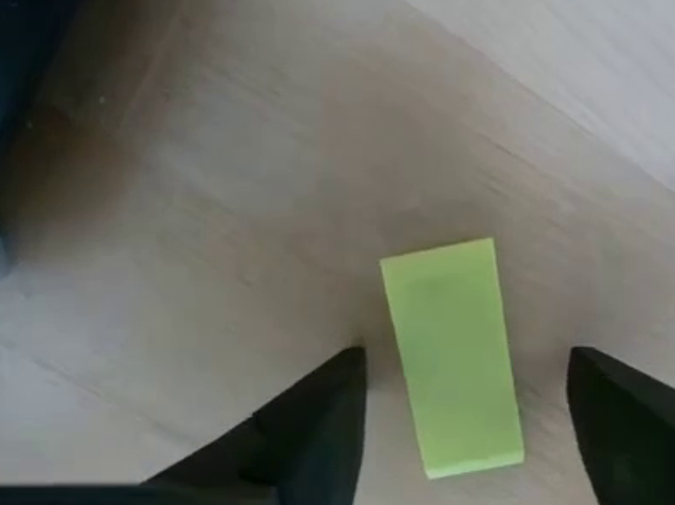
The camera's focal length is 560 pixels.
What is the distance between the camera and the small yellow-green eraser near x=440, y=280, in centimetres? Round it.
About 10 cm.
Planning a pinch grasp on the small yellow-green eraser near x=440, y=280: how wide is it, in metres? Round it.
My estimate is 0.02 m.
